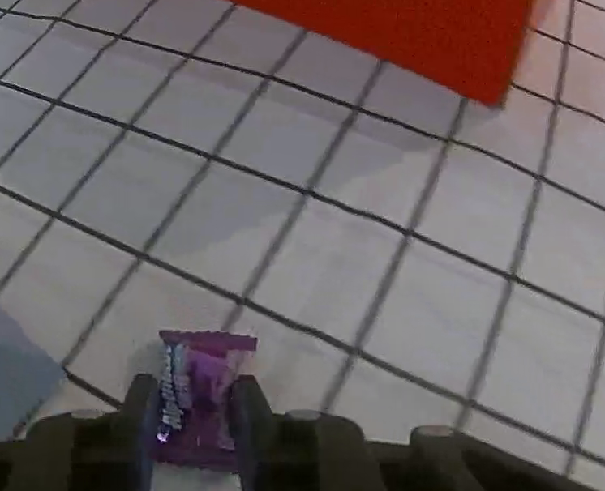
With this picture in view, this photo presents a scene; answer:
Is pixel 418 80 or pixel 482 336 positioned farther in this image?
pixel 418 80

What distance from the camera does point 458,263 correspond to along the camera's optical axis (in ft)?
0.643

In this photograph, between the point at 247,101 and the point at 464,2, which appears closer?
the point at 464,2

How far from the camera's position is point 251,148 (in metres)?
0.220

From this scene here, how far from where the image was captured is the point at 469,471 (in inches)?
3.09

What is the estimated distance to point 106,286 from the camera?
0.187 m

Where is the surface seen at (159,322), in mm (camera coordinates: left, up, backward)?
(44, -24, -181)

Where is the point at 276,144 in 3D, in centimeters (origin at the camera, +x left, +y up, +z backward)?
(0.9, 3.7, -22.0)

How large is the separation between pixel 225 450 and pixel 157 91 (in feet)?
0.503

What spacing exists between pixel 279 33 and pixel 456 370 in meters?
0.162

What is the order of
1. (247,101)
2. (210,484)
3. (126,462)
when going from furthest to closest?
1. (247,101)
2. (210,484)
3. (126,462)

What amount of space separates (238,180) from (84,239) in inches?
2.27

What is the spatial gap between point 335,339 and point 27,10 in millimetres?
228

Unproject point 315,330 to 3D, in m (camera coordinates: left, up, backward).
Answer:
(-0.004, -0.026, -0.182)

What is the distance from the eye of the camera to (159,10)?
0.265 metres

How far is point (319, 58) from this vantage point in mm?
247

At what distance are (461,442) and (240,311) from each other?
0.349 ft

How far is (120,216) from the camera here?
0.202 m

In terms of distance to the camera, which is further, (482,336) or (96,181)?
(96,181)

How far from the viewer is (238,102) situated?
23.2 cm

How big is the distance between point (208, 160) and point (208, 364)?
9.7cm

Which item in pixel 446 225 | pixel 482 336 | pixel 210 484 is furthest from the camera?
pixel 446 225

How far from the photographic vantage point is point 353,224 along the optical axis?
0.665 ft
